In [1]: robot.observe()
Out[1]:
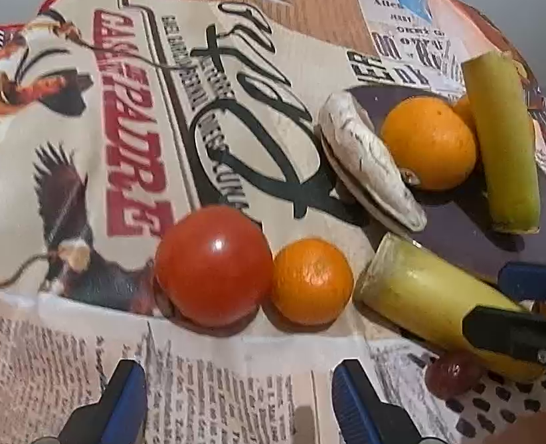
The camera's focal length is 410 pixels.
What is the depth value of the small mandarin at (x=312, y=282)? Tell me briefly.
Approximately 163 millimeters.
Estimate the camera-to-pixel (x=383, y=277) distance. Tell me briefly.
Roughly 173 millimeters.
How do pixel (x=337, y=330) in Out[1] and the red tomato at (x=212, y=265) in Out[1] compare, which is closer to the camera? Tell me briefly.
The red tomato at (x=212, y=265) in Out[1], I think.
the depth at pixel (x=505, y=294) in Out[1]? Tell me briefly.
That's 174 millimeters.
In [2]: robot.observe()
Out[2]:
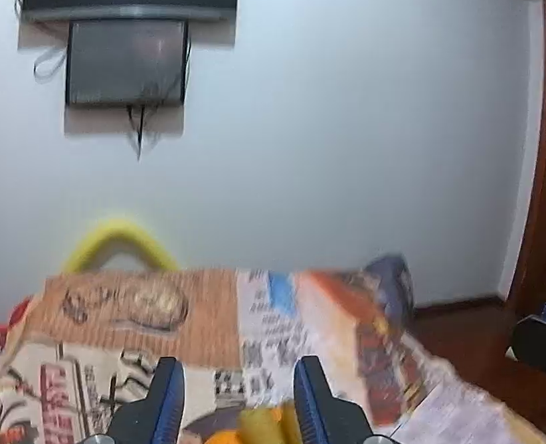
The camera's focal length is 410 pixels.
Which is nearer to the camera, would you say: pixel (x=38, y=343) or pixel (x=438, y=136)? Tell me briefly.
Pixel (x=38, y=343), I think.
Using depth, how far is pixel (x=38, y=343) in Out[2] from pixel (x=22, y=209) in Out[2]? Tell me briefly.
Looks like 947 millimeters.
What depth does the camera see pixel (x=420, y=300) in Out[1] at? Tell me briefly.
The camera is 170 millimeters from pixel (x=420, y=300) in Out[1].
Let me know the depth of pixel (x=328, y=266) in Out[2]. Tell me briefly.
Roughly 1742 millimeters from the viewpoint.
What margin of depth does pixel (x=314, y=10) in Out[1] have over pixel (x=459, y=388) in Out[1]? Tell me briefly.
I'd say 288 millimeters.
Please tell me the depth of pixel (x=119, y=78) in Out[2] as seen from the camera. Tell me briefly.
Roughly 1195 millimeters from the viewpoint.
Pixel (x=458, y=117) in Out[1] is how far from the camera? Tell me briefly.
Around 227 millimeters.
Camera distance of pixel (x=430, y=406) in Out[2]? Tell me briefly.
Somewhere near 497 millimeters.
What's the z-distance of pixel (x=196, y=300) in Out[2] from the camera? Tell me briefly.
Around 722 millimeters.
